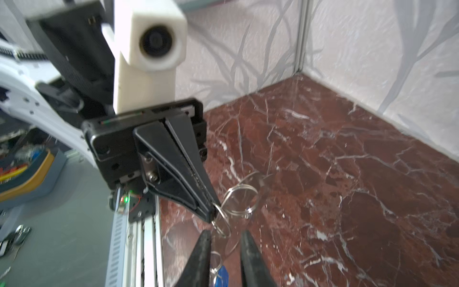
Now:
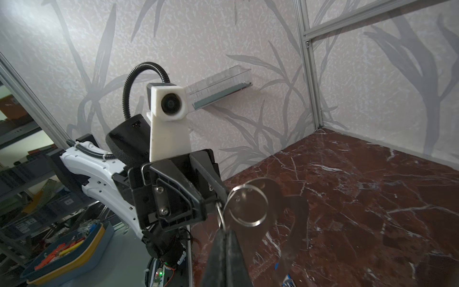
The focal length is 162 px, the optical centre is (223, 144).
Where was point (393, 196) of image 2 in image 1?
[343, 145]
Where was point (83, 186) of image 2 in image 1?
[1, 104]
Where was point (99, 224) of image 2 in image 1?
[44, 151]
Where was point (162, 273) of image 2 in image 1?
[127, 199]
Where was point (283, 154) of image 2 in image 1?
[258, 95]
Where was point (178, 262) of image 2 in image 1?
[143, 192]
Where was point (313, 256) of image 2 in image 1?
[269, 189]
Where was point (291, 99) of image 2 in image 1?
[278, 31]
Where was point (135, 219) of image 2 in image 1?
[89, 149]
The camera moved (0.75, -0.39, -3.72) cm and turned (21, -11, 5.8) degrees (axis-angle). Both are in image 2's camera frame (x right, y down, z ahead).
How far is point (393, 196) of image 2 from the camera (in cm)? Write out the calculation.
Match in image 1: (343, 145)
Lens distortion: small
With the camera's turn undone = (343, 145) rotated by (-21, 11, -5.8) degrees = (414, 196)
Disparity in x = 414 − 393 = 21 px
Pixels from centre = 414 − 223 = 191 px
Depth = (focal length × move right − pixels from centre × move ahead) ÷ disparity = (162 × 0.75 − 191 × (-3.72)) ÷ 21 = (121.5 − (-710.52)) ÷ 21 = 832.02 ÷ 21 = 39.6 cm
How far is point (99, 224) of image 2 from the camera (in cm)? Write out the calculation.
Match in image 1: (44, 151)
Lens distortion: small, but non-square pixels can throw off triangulation
Depth by eye ≈ 66.4 cm
